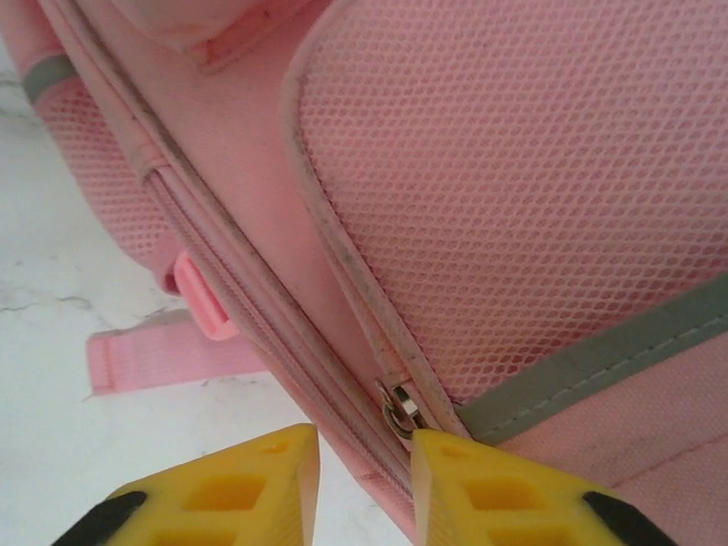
Checking: how far is the point at 117,484 from the point at 38,191 in cm?
14.6 centimeters or so.
Checking: how far is the point at 126,289 from the point at 134,361 in cm?
3.4 centimeters or so.
Checking: how far is the point at 22,299 from the point at 397,404 in cm?
20.7 centimeters or so.
Find the depth of the point at 134,361. I need it in cm.
Around 19.7 centimeters.
Depth check: which is nearer the camera, the point at 397,404 or the point at 38,191?
Closer: the point at 397,404
Distance of the point at 85,224 from the lens in cm?
Roughly 21.2 centimeters.
Check whether the distance from the camera to the point at 22,299 exceeds 47 centimeters. Write 1 for yes and 0 for no.
0
Estimate depth: the point at 126,289. I need it in cm.
Close to 20.6 centimeters.
